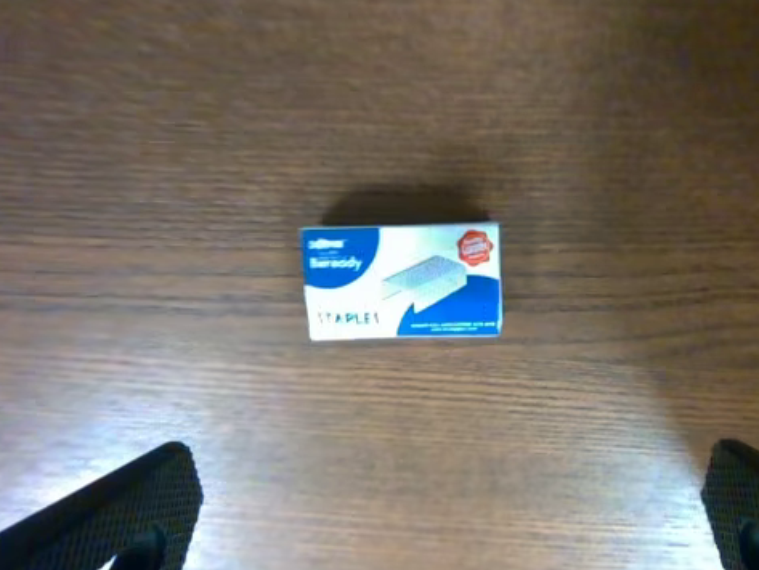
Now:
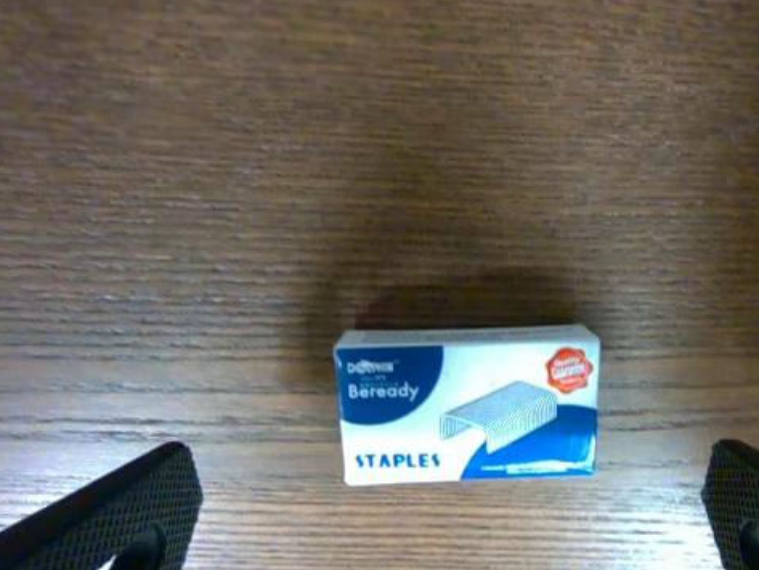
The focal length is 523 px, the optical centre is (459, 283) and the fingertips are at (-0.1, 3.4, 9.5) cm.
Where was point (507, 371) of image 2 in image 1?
[427, 247]
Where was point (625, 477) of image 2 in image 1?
[538, 351]
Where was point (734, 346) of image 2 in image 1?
[623, 243]
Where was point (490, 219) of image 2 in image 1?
[423, 138]
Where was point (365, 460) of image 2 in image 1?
[324, 317]
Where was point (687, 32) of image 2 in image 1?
out of view
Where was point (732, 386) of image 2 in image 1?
[622, 276]
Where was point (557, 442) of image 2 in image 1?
[469, 305]
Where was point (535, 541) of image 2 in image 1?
[467, 403]
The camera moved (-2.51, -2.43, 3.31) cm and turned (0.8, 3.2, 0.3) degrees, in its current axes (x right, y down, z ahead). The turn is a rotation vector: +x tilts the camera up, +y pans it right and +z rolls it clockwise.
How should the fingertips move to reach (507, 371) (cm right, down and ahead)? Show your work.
Match in image 1: (427, 247)
Lens distortion: small
Corrected for the turn = (427, 247) rotated by (-0.8, -3.2, -0.3) degrees = (397, 254)
Shift in y = 254 - 371 = -117 px
Pixels from centre = 254 - 283 = -29 px
Depth = (focal length * move down - pixels from centre * move ahead) / shift = (523 * (-2.43) - (-29) * 3.31) / (-117) = (-1270.89 - (-95.99)) / (-117) = -1174.9 / (-117) = 10.0 cm
Right of the camera = (x - centre x) * depth / focal length = (507 - 459) * 10.0 / 523 = 0.9 cm
Down from the camera = (y - centre y) * depth / focal length = (371 - 283) * 10.0 / 523 = 1.7 cm
Offset = (right, down, depth) - fingertips = (0.9, 1.7, 10.0) - (-0.1, 3.4, 9.5) = (1.0, -1.7, 0.5) cm
Between the fingers? maybe
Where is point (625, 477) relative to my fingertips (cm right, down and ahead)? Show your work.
Match in image 1: (538, 351)
Lens distortion: small
Corrected for the turn = (538, 351) rotated by (-0.8, -3.2, -0.3) degrees = (509, 358)
Shift in y = 358 - 477 = -119 px
Pixels from centre = 358 - 283 = 75 px
Depth = (focal length * move down - pixels from centre * move ahead) / shift = (523 * (-2.43) - 75 * 3.31) / (-119) = (-1270.89 - 248.25) / (-119) = -1519.14 / (-119) = 12.8 cm
Right of the camera = (x - centre x) * depth / focal length = (625 - 459) * 12.8 / 523 = 4.1 cm
Down from the camera = (y - centre y) * depth / focal length = (477 - 283) * 12.8 / 523 = 4.7 cm
Offset = (right, down, depth) - fingertips = (4.1, 4.7, 12.8) - (-0.1, 3.4, 9.5) = (4.2, 1.3, 3.3) cm
Between the fingers? no
